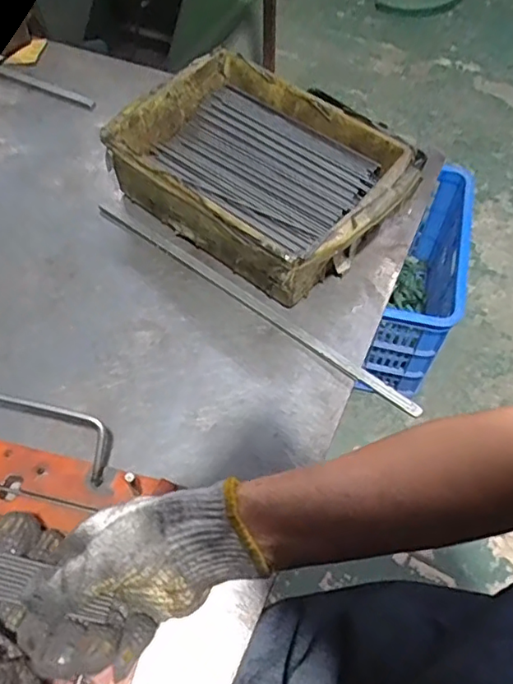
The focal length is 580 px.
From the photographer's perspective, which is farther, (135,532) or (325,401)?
(325,401)

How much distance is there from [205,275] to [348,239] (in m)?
0.140

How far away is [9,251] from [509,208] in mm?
1341

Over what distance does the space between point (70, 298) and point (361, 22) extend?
1883mm

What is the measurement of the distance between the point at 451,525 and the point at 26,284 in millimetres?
408

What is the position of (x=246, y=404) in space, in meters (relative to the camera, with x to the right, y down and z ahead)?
(-0.008, 0.051, 0.475)

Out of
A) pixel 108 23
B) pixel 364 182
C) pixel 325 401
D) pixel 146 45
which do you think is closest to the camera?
pixel 325 401

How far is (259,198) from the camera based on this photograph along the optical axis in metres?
0.541

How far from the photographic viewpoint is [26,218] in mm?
579

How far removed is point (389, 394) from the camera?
47.4cm

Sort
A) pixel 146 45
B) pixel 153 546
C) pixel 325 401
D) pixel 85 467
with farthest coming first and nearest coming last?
pixel 146 45 > pixel 325 401 > pixel 85 467 > pixel 153 546

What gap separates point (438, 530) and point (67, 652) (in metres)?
0.224

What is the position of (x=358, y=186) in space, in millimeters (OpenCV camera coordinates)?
(93, -143, 534)

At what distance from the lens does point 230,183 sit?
0.551 metres

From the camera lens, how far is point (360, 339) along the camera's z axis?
1.688 feet

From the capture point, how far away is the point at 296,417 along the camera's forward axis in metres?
0.472

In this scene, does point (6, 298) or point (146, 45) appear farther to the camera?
point (146, 45)

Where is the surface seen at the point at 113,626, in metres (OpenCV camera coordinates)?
(-0.084, 0.165, 0.338)

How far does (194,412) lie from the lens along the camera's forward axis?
47.1 cm

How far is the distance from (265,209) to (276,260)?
3.54 inches

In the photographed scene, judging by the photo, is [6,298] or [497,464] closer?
[497,464]

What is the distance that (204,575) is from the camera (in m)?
0.337

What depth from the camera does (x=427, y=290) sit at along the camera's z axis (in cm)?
134.5
